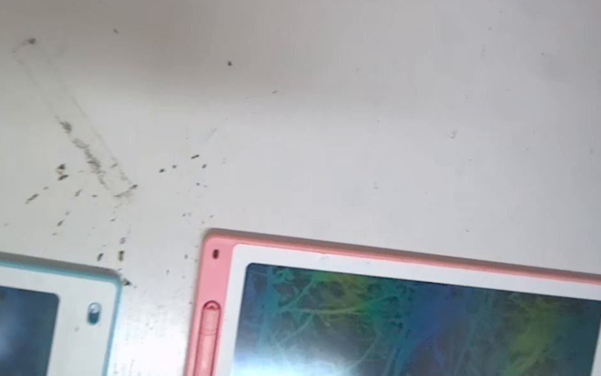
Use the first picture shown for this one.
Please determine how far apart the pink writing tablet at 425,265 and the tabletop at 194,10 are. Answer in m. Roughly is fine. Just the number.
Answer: 0.19
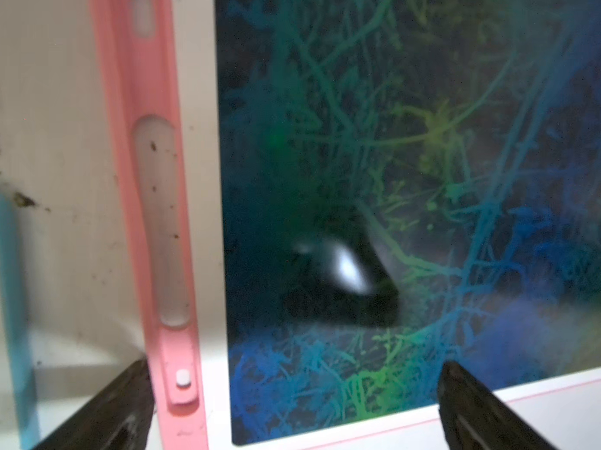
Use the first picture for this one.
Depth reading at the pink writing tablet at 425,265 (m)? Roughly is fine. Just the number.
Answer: 0.27
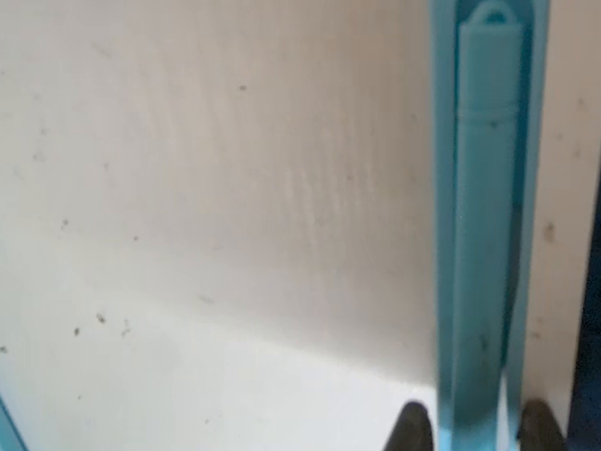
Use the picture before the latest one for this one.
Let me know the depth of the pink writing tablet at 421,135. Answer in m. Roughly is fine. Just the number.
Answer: 0.09
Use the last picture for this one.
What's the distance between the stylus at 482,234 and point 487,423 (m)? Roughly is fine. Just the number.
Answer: 0.04
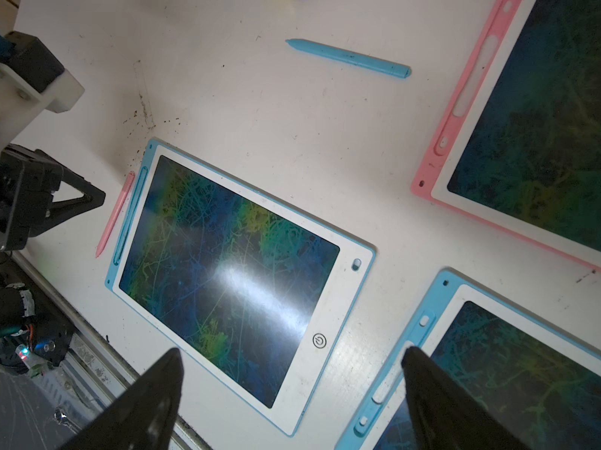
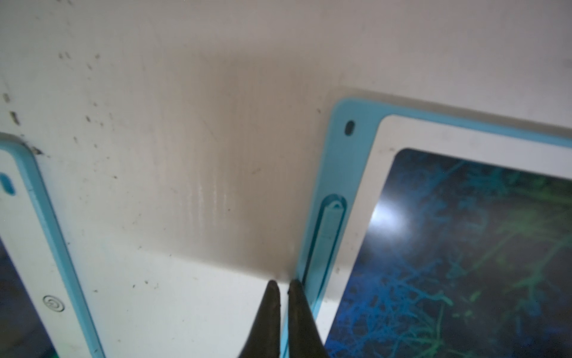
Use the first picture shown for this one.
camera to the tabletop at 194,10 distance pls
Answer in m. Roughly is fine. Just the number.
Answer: 0.21
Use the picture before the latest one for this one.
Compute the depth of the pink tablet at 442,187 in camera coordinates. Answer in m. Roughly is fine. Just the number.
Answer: 0.21
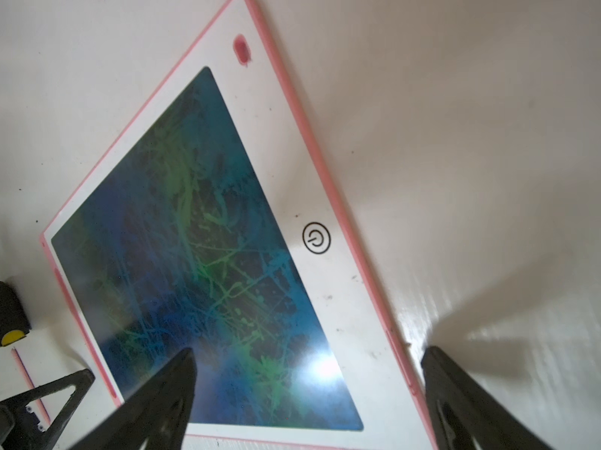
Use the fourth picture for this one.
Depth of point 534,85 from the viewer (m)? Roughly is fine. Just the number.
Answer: 0.19
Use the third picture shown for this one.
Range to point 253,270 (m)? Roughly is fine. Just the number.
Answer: 0.11
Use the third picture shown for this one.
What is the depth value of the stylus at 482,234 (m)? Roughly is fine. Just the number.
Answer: 0.08
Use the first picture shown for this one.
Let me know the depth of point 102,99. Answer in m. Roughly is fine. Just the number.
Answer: 0.20
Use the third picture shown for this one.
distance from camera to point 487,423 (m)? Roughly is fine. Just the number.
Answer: 0.10
